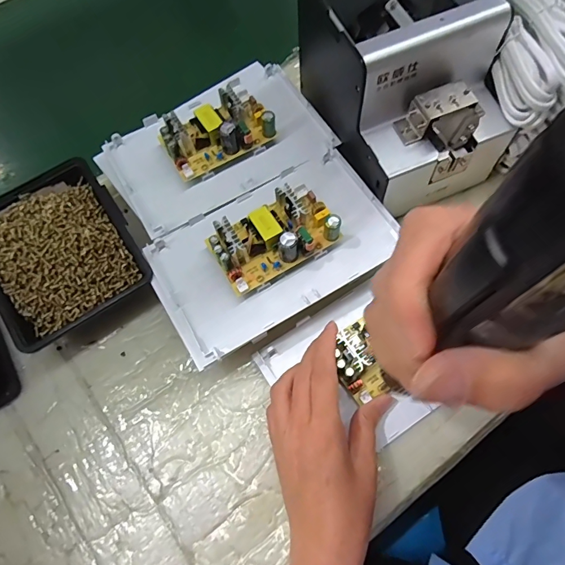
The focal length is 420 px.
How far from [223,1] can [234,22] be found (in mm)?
55

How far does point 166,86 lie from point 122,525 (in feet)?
4.089

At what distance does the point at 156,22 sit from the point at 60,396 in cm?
112.8

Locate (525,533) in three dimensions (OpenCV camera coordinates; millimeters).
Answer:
(243, 251, 417)

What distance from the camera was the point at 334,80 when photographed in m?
0.372

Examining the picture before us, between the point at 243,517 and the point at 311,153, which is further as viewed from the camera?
the point at 311,153

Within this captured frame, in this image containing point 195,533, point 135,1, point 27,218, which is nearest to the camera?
point 195,533

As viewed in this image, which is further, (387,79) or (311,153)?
(311,153)

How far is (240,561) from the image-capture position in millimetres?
303

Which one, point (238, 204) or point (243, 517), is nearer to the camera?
point (243, 517)

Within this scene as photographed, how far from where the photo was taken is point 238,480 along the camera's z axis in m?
0.323

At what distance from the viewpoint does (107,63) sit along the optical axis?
3.935ft

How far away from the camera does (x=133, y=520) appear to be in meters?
0.319

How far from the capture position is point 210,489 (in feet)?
1.053

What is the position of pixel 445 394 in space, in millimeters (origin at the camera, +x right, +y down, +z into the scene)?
(51, 35, 130)

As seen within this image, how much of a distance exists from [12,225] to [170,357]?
0.568 feet

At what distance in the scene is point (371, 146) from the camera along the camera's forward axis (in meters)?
0.351

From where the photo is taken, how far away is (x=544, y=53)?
0.313m

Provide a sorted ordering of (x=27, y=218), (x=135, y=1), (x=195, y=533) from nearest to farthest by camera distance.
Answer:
(x=195, y=533), (x=27, y=218), (x=135, y=1)

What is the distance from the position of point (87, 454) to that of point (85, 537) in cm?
5.8

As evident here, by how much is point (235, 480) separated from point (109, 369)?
0.146 metres

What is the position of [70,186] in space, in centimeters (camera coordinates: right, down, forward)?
(-19.4, -8.8, 38.2)

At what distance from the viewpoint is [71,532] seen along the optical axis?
31.7 cm
